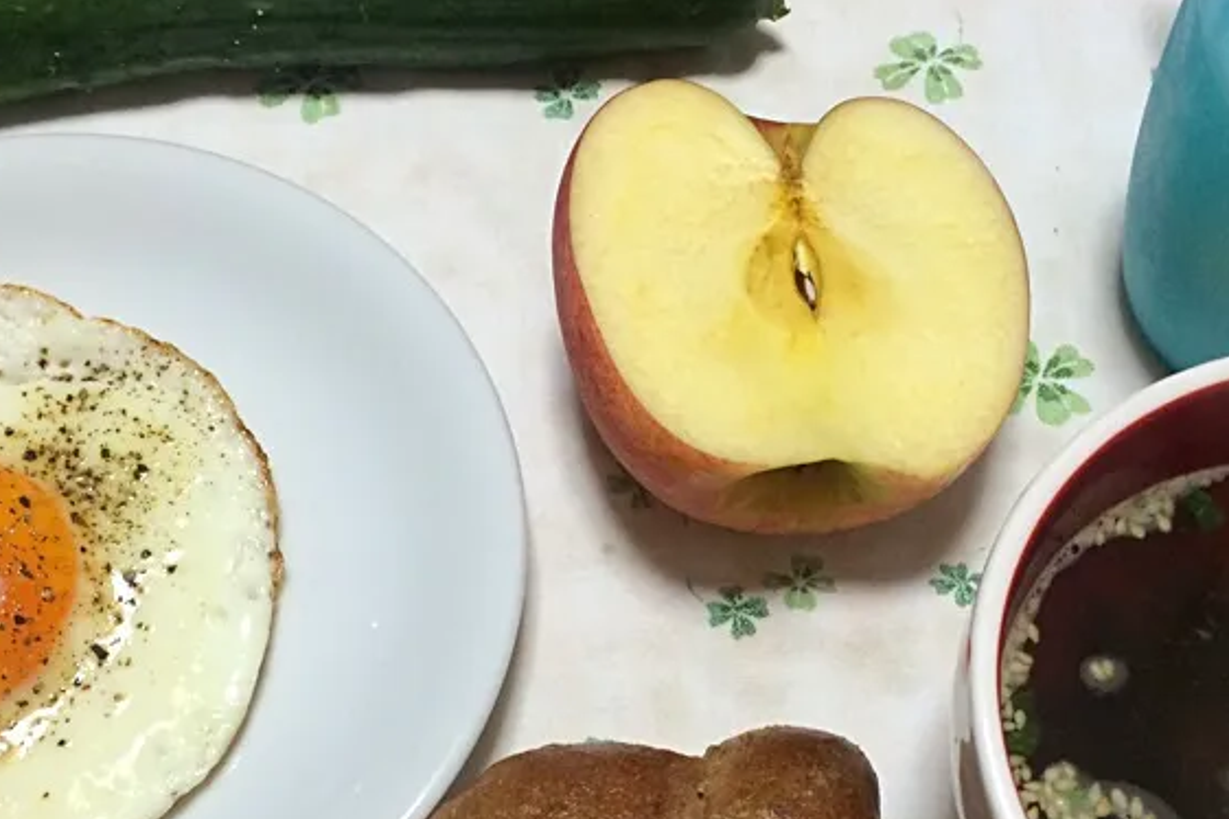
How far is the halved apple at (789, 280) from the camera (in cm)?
29.0
